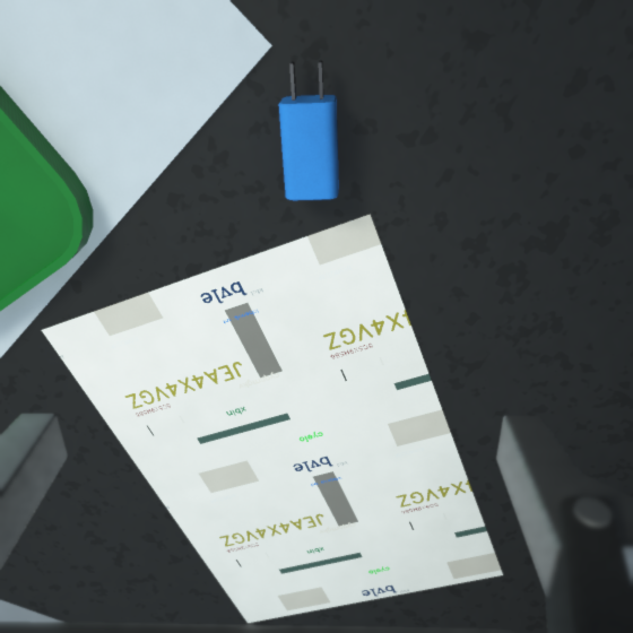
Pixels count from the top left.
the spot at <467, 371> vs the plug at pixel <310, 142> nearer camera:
The plug at pixel <310, 142>.
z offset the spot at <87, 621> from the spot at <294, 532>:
7.1 centimetres.
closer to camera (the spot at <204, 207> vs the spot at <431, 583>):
The spot at <204, 207>.
